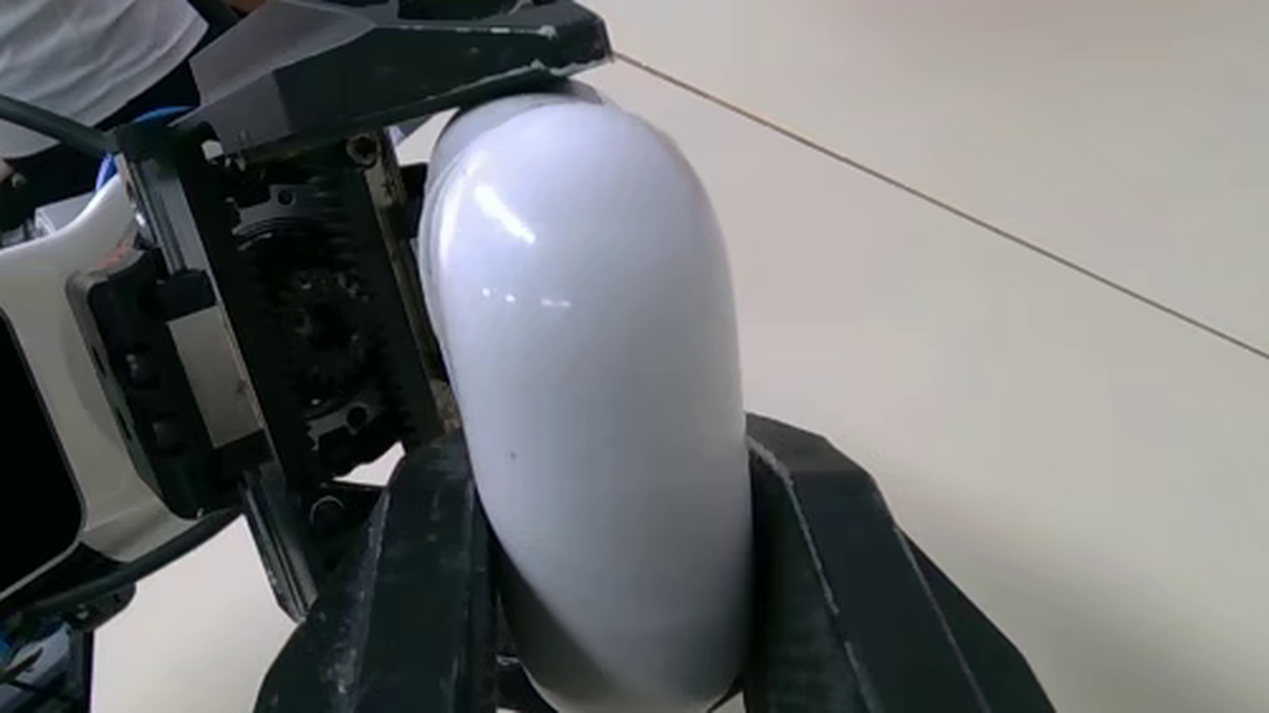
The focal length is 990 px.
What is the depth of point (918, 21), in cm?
43.9
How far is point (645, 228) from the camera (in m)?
0.07
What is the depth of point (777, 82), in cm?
47.0
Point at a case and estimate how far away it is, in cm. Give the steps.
Pixel: (595, 377)
Edge pixels: (465, 436), (740, 367)
Span in the image = sqrt((740 - 465)**2 + (436 - 367)**2) = 284 px
True span ~ 2.1 cm
Distance = focal length * true span / span in the image = 990 * 2.1 / 284 = 7.3 cm
